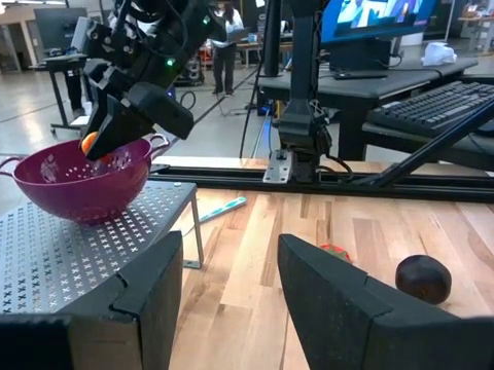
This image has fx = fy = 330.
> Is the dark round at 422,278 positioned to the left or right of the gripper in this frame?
Right.
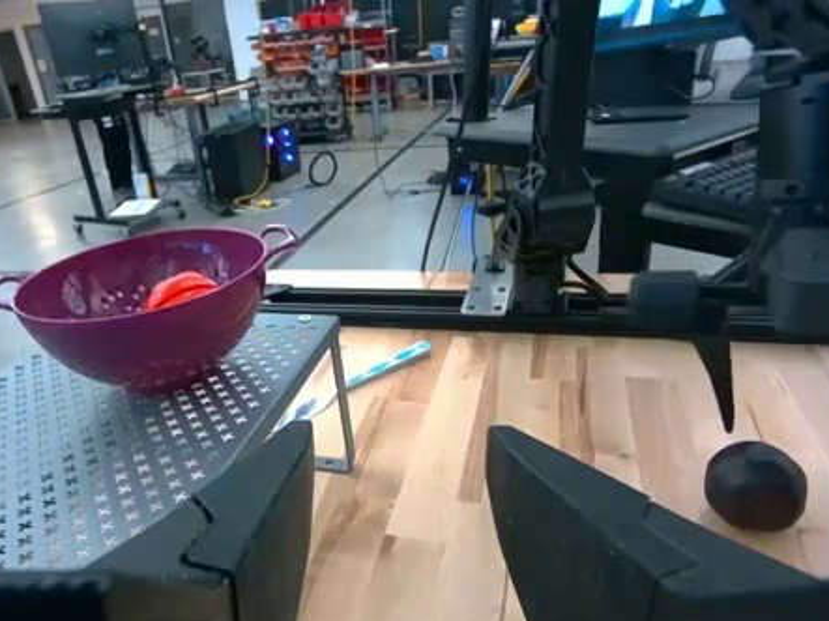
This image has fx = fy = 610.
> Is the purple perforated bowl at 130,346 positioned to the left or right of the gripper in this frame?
Left.
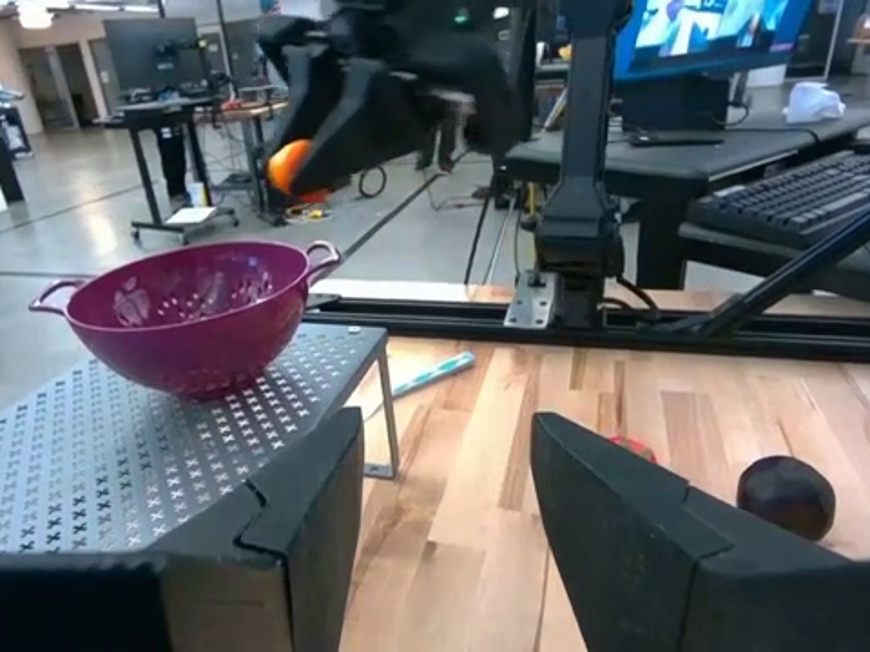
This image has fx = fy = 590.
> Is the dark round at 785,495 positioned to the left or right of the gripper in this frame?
Right.
